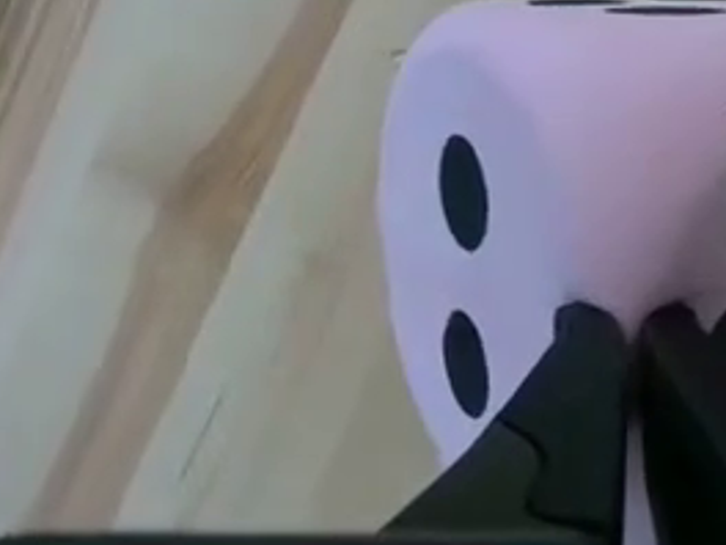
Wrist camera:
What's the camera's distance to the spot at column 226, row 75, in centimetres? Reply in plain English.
In this image, the depth of the spot at column 226, row 75 is roughly 20.3 centimetres.
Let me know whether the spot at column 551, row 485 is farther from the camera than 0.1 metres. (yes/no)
No
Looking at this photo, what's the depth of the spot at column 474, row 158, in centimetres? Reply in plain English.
Looking through the camera, the spot at column 474, row 158 is about 11.8 centimetres away.
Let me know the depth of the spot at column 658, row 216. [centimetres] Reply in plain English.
The camera sees the spot at column 658, row 216 at a depth of 9.7 centimetres.
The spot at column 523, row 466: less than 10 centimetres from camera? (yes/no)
Yes
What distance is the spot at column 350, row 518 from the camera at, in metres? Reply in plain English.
In camera coordinates, the spot at column 350, row 518 has a depth of 0.213 metres.
